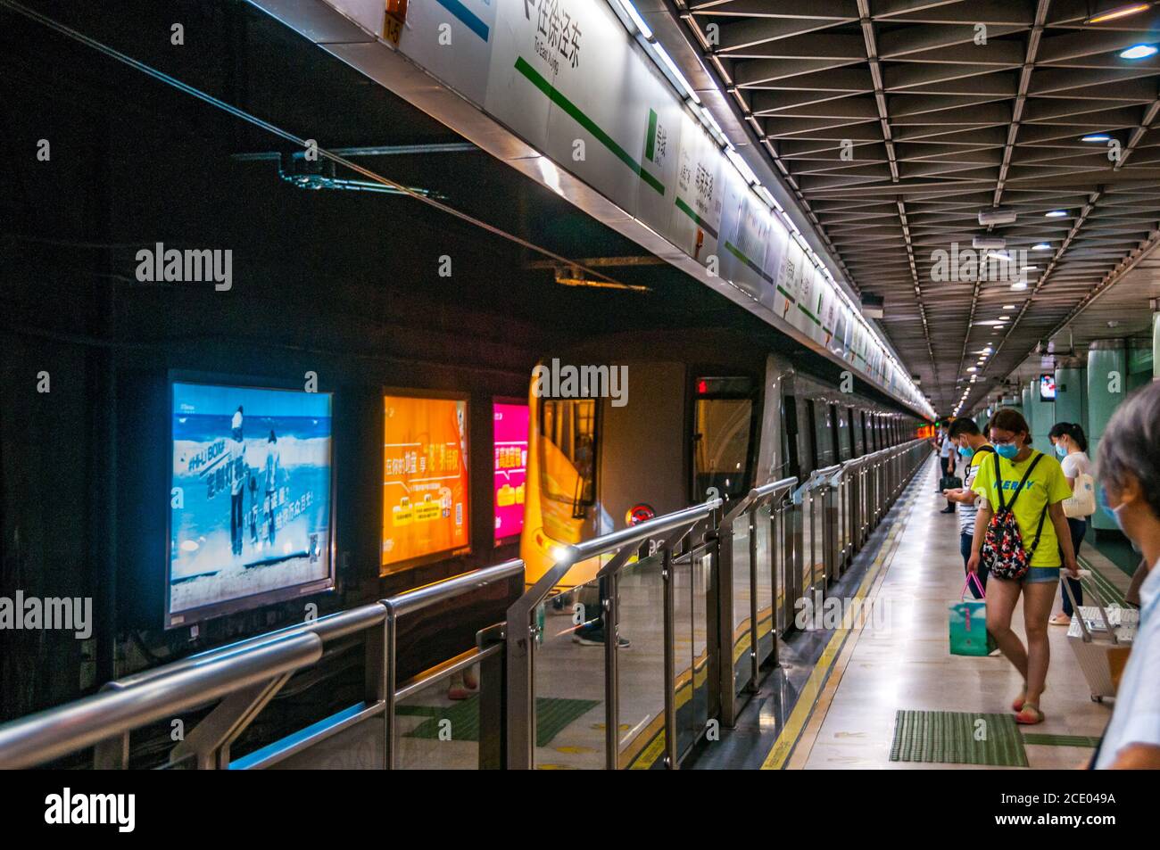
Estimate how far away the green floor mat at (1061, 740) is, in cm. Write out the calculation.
Edge pixels: (1023, 738), (1098, 742)
Physical span ≈ 37.1 cm
Span in pixels = √((1098 − 1023)² + (742 − 738)²) = 75 px
Focal length ≈ 1070 px
Depth = focal length × physical span / span in pixels = 1070 × 37.1 / 75 = 529.3 cm
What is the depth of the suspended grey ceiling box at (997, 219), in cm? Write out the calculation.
Edge pixels: (977, 219), (1016, 215)
Physical span ≈ 35.8 cm
Span in pixels = √((1016 − 977)² + (219 − 215)²) = 39 px
Depth = focal length × physical span / span in pixels = 1070 × 35.8 / 39 = 982.2 cm
